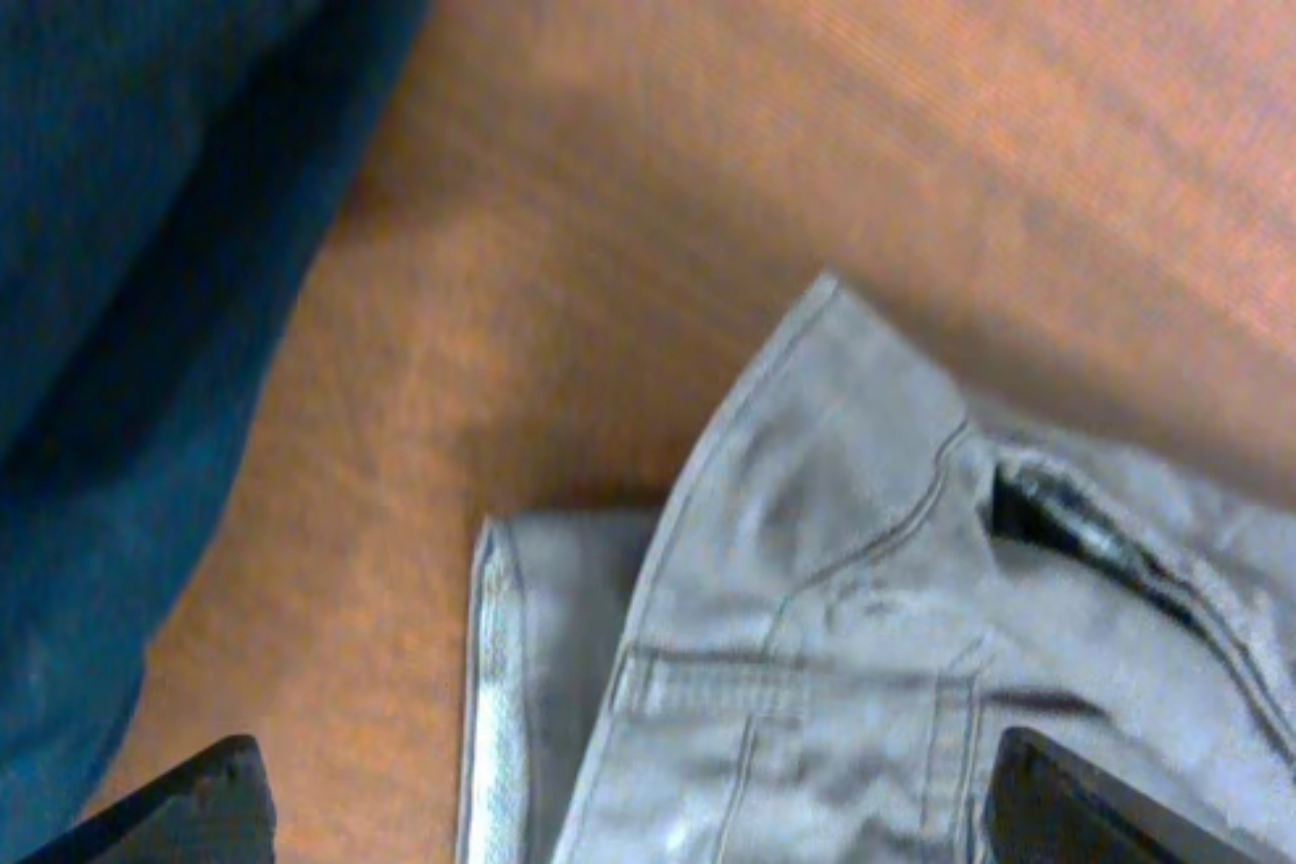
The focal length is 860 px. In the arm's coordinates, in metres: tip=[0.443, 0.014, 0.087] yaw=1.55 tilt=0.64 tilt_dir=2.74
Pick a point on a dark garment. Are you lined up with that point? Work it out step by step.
Dark garment: pixel (75, 159)
Where the gripper would land if it went straight down: (529, 695)
Gap right in the image ≈ -0.078 m
Gap up in the image ≈ 0.087 m
Image right, in the arm's axes = (cos(yaw), sin(yaw)) = (cos(1.55), sin(1.55)) = (0.021, 1.000)
Image up, in the arm's axes = (-sin(yaw), cos(yaw)) = (-1.000, 0.021)
Move = gap right × image right + gap up × image up = -0.078 × (0.021, 1.000) + 0.087 × (-1.000, 0.021) = (-0.089, -0.076) m
Goal = tip + move = (0.443, 0.014) + (-0.089, -0.076) = (0.354, -0.062) m
Distance to move = √((-0.089)² + (-0.076)²) = 0.117 m
Lined up (within 0.02 m)? 0.117 ≥ 0.02, so no
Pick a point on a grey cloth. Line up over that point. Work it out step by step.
Grey cloth: pixel (925, 575)
Where the gripper would land if it went straight down: (529, 695)
Gap right in the image ≈ 0.074 m
Gap up in the image ≈ 0.025 m
Image right, in the arm's axes = (cos(yaw), sin(yaw)) = (cos(1.55), sin(1.55)) = (0.021, 1.000)
Image up, in the arm's axes = (-sin(yaw), cos(yaw)) = (-1.000, 0.021)
Move = gap right × image right + gap up × image up = 0.074 × (0.021, 1.000) + 0.025 × (-1.000, 0.021) = (-0.023, 0.075) m
Goal = tip + move = (0.443, 0.014) + (-0.023, 0.075) = (0.420, 0.089) m
Distance to move = √((-0.023)² + 0.075²) = 0.078 m
Lined up to begin with (within 0.02 m)? 0.078 ≥ 0.02, so no
